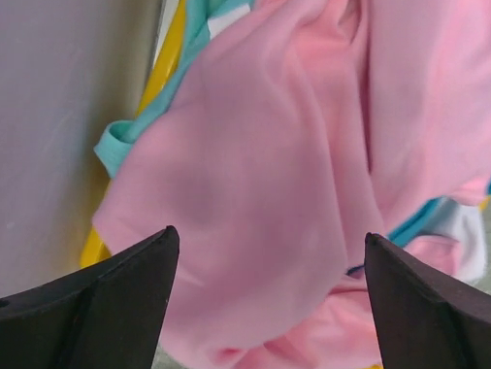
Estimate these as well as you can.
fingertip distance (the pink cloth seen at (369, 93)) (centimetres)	10.8
